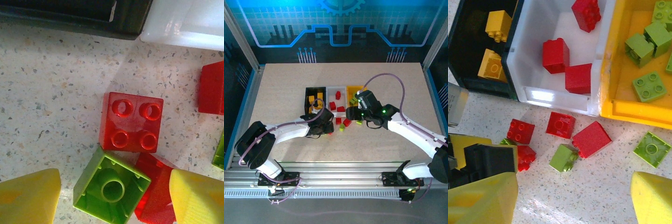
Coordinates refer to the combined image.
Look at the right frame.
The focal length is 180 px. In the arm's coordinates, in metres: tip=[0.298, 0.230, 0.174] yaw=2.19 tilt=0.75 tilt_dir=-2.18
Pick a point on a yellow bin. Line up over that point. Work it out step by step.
Yellow bin: pixel (654, 114)
Spot straight below the gripper: (609, 166)
Gap right in the picture ≈ 0.056 m
Gap up in the picture ≈ 0.057 m
Picture right, in the arm's axes = (cos(yaw), sin(yaw)) = (cos(2.19), sin(2.19)) = (-0.580, 0.814)
Picture up, in the arm's axes = (-sin(yaw), cos(yaw)) = (-0.814, -0.580)
Move = gap right * picture right + gap up * picture up = 0.056 * (-0.580, 0.814) + 0.057 * (-0.814, -0.580) = (-0.079, 0.013) m
Goal = tip + move = (0.298, 0.230) + (-0.079, 0.013) = (0.219, 0.243) m
Length of the move = sqrt((-0.079)^2 + 0.013^2) = 0.080 m
Lined up before moving (within 0.02 m)? 0.080 >= 0.02, so no
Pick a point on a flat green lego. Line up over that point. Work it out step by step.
Flat green lego: pixel (652, 148)
Spot straight below the gripper: (609, 166)
Gap right in the picture ≈ 0.053 m
Gap up in the picture ≈ 0.021 m
Picture right, in the arm's axes = (cos(yaw), sin(yaw)) = (cos(2.19), sin(2.19)) = (-0.580, 0.814)
Picture up, in the arm's axes = (-sin(yaw), cos(yaw)) = (-0.814, -0.580)
Move = gap right * picture right + gap up * picture up = 0.053 * (-0.580, 0.814) + 0.021 * (-0.814, -0.580) = (-0.048, 0.031) m
Goal = tip + move = (0.298, 0.230) + (-0.048, 0.031) = (0.250, 0.261) m
Length of the move = sqrt((-0.048)^2 + 0.031^2) = 0.057 m
Lined up before moving (within 0.02 m)? 0.057 >= 0.02, so no
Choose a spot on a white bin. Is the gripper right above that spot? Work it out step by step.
White bin: pixel (556, 96)
Spot straight below the gripper: (609, 166)
Gap right in the picture ≈ -0.059 m
Gap up in the picture ≈ 0.090 m
Picture right, in the arm's axes = (cos(yaw), sin(yaw)) = (cos(2.19), sin(2.19)) = (-0.580, 0.814)
Picture up, in the arm's axes = (-sin(yaw), cos(yaw)) = (-0.814, -0.580)
Move = gap right * picture right + gap up * picture up = -0.059 * (-0.580, 0.814) + 0.090 * (-0.814, -0.580) = (-0.039, -0.100) m
Goal = tip + move = (0.298, 0.230) + (-0.039, -0.100) = (0.259, 0.130) m
Length of the move = sqrt((-0.039)^2 + (-0.100)^2) = 0.107 m
Lined up (within 0.02 m)? 0.107 >= 0.02, so no
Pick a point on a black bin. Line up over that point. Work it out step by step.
Black bin: pixel (453, 60)
Spot straight below the gripper: (609, 166)
Gap right in the picture ≈ -0.220 m
Gap up in the picture ≈ 0.158 m
Picture right, in the arm's axes = (cos(yaw), sin(yaw)) = (cos(2.19), sin(2.19)) = (-0.580, 0.814)
Picture up, in the arm's axes = (-sin(yaw), cos(yaw)) = (-0.814, -0.580)
Move = gap right * picture right + gap up * picture up = -0.220 * (-0.580, 0.814) + 0.158 * (-0.814, -0.580) = (-0.001, -0.271) m
Goal = tip + move = (0.298, 0.230) + (-0.001, -0.271) = (0.297, -0.041) m
Length of the move = sqrt((-0.001)^2 + (-0.271)^2) = 0.271 m
Lined up before moving (within 0.02 m)? 0.271 >= 0.02, so no
